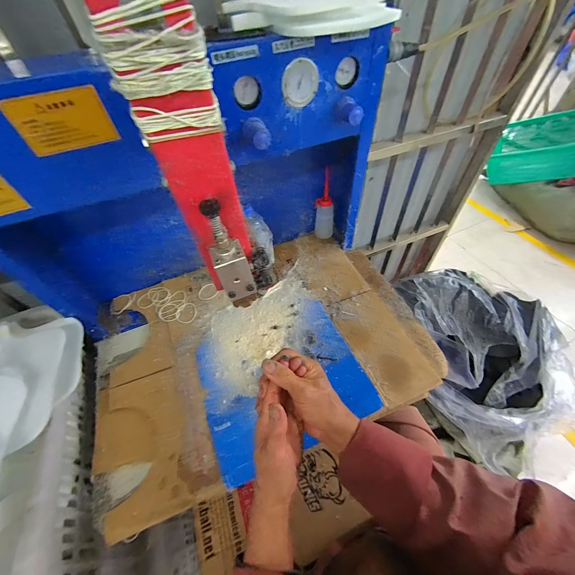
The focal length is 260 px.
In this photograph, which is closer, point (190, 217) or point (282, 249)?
point (190, 217)

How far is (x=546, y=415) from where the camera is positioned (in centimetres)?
62.1

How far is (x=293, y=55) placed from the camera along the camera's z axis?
14.33 inches

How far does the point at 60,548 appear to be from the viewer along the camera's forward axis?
1.256 feet

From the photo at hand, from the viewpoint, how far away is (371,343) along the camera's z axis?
0.547 meters

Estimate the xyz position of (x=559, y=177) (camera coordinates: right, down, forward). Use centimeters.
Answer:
(154.8, -62.8, 148.7)

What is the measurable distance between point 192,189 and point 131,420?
1.483ft

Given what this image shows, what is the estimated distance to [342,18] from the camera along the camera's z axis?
0.354 meters

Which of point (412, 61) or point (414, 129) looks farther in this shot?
point (414, 129)

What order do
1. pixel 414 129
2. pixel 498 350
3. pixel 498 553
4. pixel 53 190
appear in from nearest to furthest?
pixel 498 553, pixel 53 190, pixel 414 129, pixel 498 350

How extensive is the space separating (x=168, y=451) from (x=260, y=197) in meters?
0.542

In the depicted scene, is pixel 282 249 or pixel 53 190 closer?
pixel 53 190

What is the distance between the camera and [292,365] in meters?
0.348

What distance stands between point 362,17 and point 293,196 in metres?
0.344

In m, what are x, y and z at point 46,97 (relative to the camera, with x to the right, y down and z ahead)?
(-0.274, -0.216, 0.297)

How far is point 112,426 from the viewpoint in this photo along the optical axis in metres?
0.474

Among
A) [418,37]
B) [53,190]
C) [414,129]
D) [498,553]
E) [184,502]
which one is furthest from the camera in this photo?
[414,129]

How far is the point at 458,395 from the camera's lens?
0.709 meters

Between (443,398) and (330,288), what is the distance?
0.450 meters

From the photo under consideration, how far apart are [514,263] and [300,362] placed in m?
1.843

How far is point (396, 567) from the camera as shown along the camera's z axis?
0.302 meters

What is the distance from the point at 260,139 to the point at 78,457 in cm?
63.2

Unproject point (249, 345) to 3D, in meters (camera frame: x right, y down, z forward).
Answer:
(-0.080, 0.123, 0.550)
